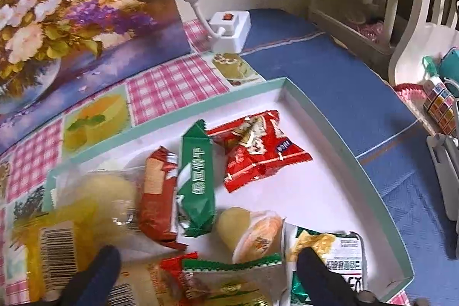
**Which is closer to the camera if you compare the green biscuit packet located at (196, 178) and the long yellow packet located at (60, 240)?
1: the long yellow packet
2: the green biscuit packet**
1: the long yellow packet

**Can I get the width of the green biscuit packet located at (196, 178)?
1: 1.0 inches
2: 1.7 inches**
1: 1.0 inches

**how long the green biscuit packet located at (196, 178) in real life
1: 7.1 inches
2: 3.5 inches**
2: 3.5 inches

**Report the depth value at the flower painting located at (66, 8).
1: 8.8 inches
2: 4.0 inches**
1: 8.8 inches

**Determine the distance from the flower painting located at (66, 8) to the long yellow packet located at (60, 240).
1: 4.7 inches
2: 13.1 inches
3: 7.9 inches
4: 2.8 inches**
2: 13.1 inches

